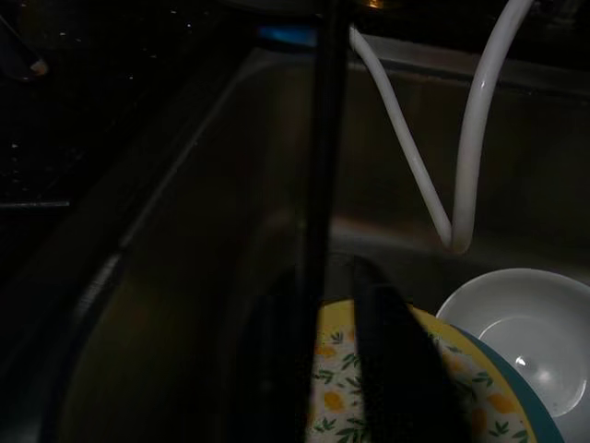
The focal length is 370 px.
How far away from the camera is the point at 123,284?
0.159m

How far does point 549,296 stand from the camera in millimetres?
313

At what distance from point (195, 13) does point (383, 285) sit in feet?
0.875

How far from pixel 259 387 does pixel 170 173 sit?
6.14 inches

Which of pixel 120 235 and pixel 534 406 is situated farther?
pixel 534 406

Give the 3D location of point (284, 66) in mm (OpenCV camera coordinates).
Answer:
(-10, -116, 299)

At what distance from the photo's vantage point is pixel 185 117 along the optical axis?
0.214 metres

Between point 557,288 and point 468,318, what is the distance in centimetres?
7.6

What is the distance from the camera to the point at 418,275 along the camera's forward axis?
37.6 centimetres

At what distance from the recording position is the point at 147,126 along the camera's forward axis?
0.605 ft

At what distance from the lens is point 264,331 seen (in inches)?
2.85

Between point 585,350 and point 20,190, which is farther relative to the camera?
point 585,350

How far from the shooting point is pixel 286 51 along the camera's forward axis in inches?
12.04

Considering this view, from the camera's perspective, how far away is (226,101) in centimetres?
25.4

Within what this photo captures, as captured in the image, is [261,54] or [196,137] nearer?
[196,137]

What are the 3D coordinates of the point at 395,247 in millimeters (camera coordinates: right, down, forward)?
(104, 39, 392)

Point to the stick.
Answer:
(325,139)

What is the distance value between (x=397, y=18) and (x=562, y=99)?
0.155m
